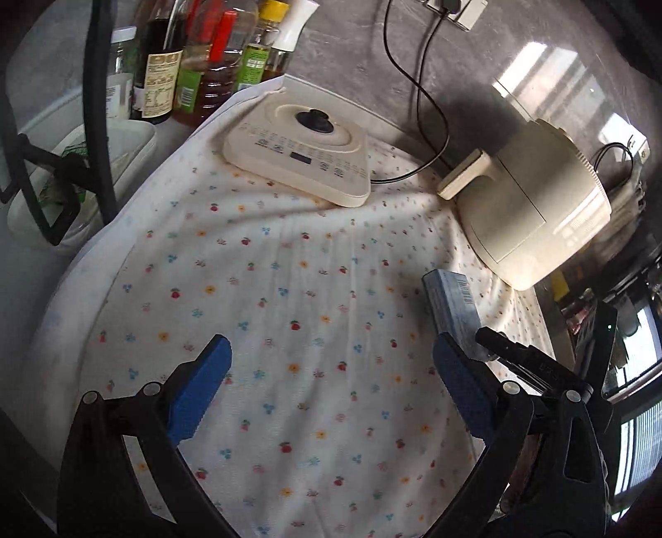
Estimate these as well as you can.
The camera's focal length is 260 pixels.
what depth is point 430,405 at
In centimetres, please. 18.4 centimetres
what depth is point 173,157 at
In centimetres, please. 17.3 centimetres
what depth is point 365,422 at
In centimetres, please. 15.6 centimetres
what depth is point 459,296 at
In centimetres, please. 23.5 centimetres
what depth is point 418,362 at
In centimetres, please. 20.6 centimetres
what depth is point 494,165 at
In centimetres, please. 31.8 centimetres
